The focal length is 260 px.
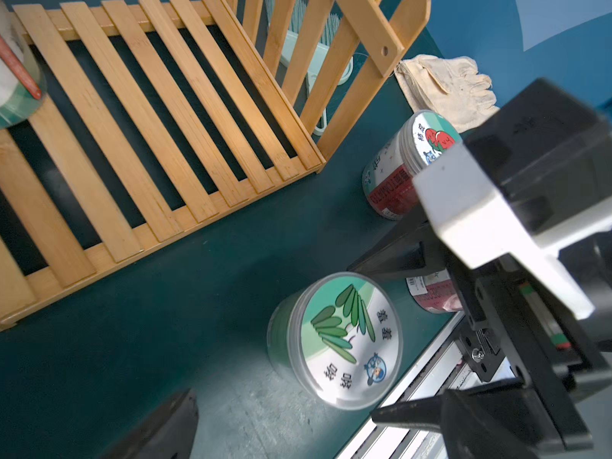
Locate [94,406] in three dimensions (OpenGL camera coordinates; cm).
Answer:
(-14.3, -11.2, -17.3)

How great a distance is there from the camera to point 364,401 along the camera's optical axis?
13.7 cm

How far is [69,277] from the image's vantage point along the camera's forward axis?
175mm

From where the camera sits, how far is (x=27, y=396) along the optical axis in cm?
16.4

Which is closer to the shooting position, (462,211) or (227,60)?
(462,211)

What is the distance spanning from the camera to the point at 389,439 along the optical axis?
0.234 m

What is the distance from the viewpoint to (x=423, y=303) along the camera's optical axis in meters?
0.288

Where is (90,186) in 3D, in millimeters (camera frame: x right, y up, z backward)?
(-156, 28, -197)

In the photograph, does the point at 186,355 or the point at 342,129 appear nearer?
the point at 186,355

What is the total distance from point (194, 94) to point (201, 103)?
25mm

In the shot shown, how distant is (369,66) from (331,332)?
18.2cm

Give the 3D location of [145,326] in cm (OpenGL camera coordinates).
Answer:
(-12.2, -7.0, -19.7)

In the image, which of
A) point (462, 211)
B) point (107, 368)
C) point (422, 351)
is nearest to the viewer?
point (462, 211)

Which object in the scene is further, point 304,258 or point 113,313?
point 304,258

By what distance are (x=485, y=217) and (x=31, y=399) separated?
10.59 inches

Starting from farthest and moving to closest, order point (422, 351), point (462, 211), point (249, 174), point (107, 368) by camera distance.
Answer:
point (422, 351) → point (249, 174) → point (107, 368) → point (462, 211)

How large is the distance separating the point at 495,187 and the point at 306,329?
0.106 meters

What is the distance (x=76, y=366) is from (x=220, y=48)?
30.3cm

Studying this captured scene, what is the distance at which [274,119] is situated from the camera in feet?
0.977

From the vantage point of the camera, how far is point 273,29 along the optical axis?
0.267 metres

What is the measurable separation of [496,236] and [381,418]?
0.407ft

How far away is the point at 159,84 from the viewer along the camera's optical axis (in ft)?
0.801

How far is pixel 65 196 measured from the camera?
0.205 meters
